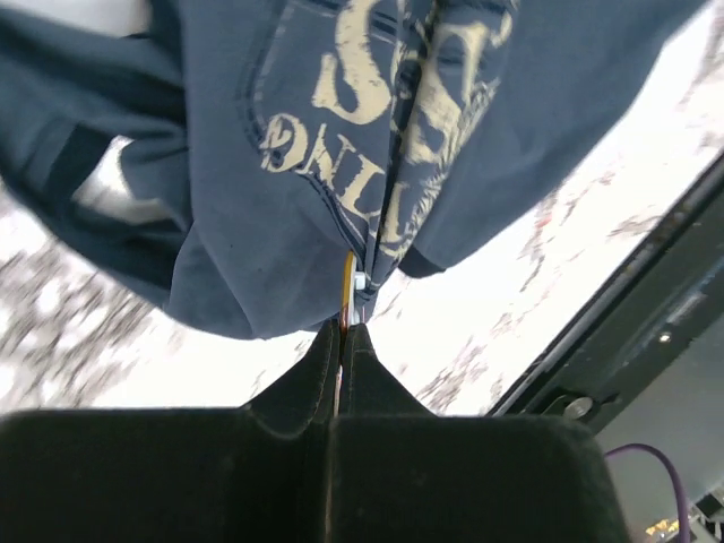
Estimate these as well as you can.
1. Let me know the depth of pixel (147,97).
That's 0.182 metres.
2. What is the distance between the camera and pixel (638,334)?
The camera is 0.386 metres from pixel (638,334).
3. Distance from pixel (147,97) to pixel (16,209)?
roughly 0.082 metres
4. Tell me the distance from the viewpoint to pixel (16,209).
Somewhere near 0.198 metres.
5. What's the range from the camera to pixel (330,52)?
That's 0.149 metres.
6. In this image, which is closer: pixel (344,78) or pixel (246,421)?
Pixel (246,421) is nearer.
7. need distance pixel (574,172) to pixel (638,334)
Approximately 0.197 metres.
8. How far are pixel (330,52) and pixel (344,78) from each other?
Looks like 0.010 metres.
